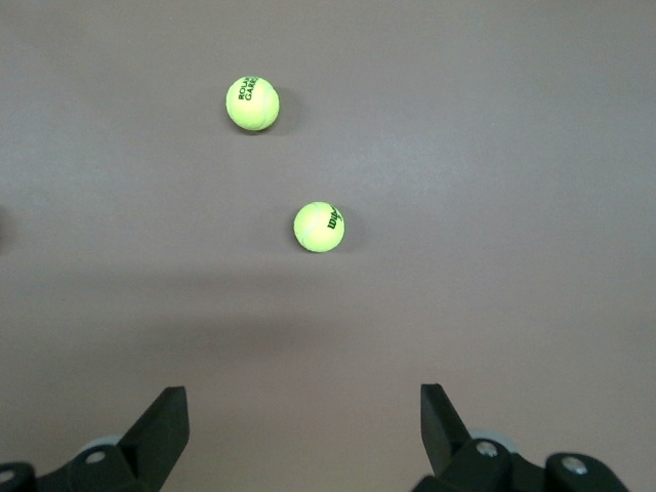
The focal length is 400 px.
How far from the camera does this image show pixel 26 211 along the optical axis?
568mm

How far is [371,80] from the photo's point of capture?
0.555m

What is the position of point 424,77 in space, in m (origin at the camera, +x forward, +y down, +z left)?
(0.554, -0.239, -0.133)

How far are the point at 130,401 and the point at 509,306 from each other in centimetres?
58.8

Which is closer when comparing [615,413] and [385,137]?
[385,137]

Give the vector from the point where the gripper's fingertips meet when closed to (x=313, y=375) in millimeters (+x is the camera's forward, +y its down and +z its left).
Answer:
(431, 133, 15)

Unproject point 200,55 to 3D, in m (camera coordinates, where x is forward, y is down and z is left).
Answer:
(0.550, -0.268, 0.182)

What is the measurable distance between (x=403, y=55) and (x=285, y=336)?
0.436 m

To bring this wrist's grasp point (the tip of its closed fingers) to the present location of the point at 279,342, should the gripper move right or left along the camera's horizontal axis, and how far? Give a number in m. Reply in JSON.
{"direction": "left", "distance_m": 0.065}

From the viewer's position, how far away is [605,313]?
0.588 m

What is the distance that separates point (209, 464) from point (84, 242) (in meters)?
0.386

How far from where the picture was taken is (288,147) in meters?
0.563

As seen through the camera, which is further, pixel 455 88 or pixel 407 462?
pixel 407 462

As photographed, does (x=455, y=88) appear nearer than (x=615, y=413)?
Yes

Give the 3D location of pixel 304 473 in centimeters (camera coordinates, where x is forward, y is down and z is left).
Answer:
(61.1, 34.9, 4.0)

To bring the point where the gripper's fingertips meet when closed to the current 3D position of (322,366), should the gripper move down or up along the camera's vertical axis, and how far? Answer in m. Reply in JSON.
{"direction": "down", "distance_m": 0.118}

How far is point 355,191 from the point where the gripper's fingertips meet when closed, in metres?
0.432

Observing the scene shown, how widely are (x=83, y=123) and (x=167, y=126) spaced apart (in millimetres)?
120

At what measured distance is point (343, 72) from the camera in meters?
0.553

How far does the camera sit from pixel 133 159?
562 millimetres

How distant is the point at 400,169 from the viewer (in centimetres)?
56.7

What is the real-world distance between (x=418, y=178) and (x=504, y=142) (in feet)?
0.435

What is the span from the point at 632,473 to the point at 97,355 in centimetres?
84.1

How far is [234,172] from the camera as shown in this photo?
566 mm

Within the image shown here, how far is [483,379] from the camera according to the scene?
597mm
